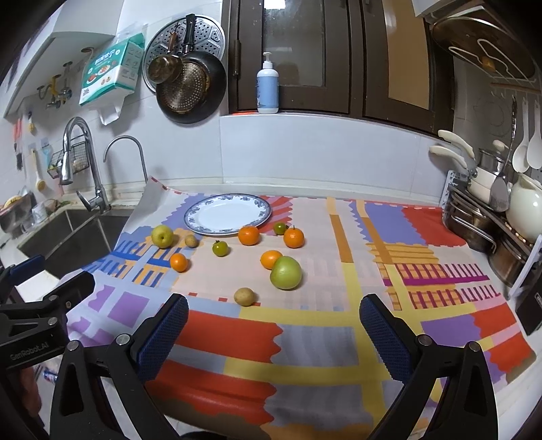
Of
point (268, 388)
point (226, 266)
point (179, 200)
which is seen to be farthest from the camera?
point (179, 200)

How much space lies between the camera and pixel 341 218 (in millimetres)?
500

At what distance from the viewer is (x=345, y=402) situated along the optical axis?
155 millimetres

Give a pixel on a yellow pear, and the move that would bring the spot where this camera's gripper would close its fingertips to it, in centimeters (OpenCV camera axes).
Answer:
(162, 236), offset (-22.1, -2.9, 24.0)

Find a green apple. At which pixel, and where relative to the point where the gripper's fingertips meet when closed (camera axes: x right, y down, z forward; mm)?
(285, 272), offset (15, 19, 156)

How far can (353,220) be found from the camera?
493mm

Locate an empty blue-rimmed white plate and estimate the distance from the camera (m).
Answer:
(228, 203), 0.559 m

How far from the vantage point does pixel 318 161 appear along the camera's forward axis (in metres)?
0.537

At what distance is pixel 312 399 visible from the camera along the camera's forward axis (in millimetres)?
162

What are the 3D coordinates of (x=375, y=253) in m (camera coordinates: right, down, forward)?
(0.202, 0.041, 0.379)

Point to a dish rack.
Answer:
[479, 208]

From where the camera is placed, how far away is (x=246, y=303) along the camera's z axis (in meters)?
0.271

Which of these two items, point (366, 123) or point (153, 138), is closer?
point (366, 123)

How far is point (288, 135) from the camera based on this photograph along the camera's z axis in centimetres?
50.8

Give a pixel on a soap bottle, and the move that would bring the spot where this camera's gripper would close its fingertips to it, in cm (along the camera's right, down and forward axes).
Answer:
[268,88], offset (-1.6, -41.1, 31.8)

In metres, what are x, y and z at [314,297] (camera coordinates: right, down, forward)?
(0.059, 0.094, 0.292)

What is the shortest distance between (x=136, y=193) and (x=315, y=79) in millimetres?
708

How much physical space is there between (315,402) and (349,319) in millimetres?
126

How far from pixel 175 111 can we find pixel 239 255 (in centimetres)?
43.6

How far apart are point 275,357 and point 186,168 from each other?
0.579 metres

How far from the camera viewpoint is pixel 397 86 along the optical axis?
42.9 centimetres

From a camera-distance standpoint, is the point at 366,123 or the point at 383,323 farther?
the point at 366,123
